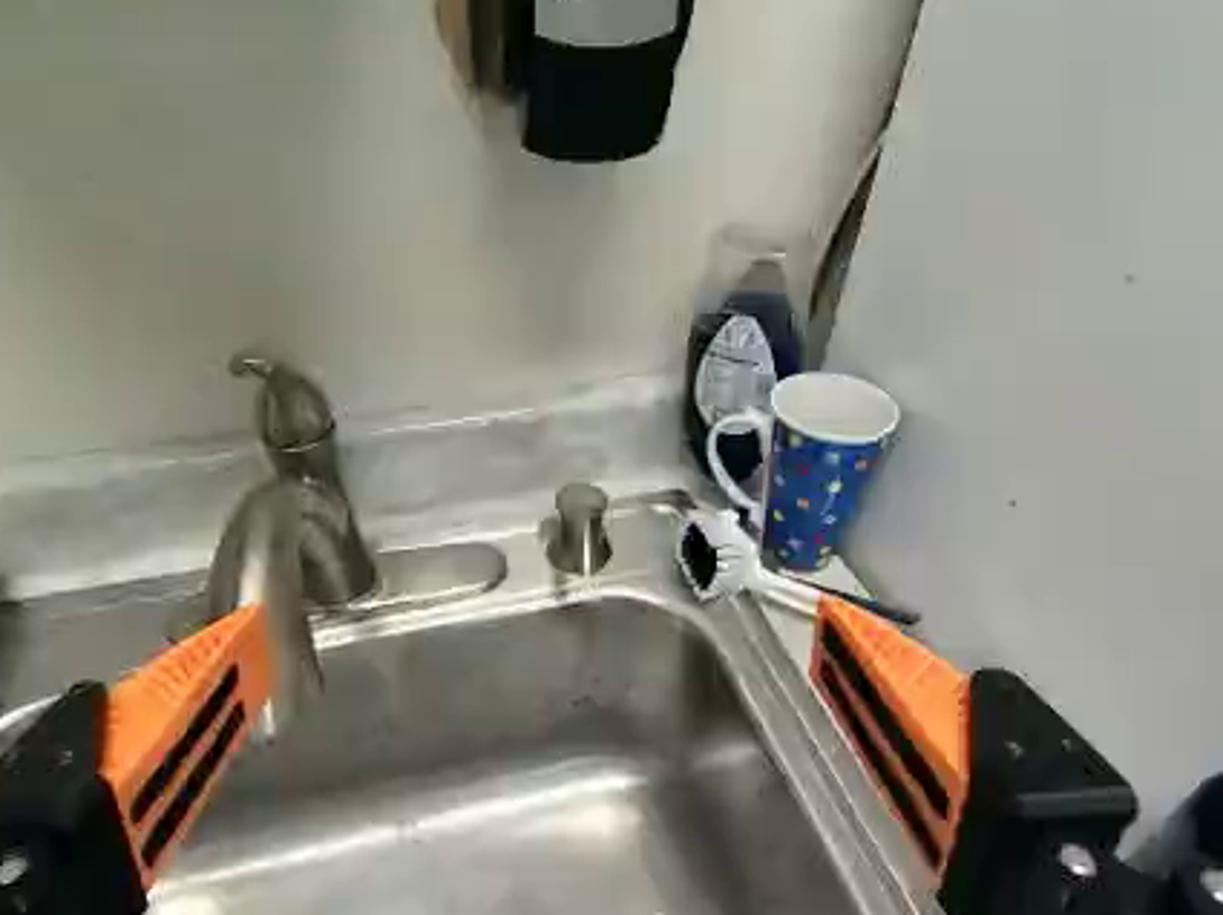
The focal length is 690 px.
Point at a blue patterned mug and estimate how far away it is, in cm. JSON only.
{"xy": [818, 473], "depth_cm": 48.6}
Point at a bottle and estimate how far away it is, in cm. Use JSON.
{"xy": [749, 349], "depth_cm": 52.3}
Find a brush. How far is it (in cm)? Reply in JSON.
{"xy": [717, 556], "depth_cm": 50.9}
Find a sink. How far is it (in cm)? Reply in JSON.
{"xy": [582, 893], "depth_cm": 56.0}
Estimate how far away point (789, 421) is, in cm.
48.0
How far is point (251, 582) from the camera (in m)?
0.29
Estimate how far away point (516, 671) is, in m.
0.56
